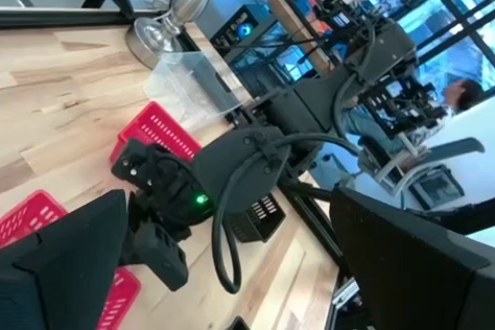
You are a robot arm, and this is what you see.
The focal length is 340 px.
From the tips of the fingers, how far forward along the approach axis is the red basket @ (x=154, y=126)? About 40.4 centimeters.
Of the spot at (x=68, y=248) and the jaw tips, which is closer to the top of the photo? The jaw tips.
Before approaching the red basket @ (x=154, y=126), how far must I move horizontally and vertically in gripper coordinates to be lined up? Left by 7.9 centimeters; down by 9.6 centimeters.
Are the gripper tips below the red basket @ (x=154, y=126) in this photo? Yes.
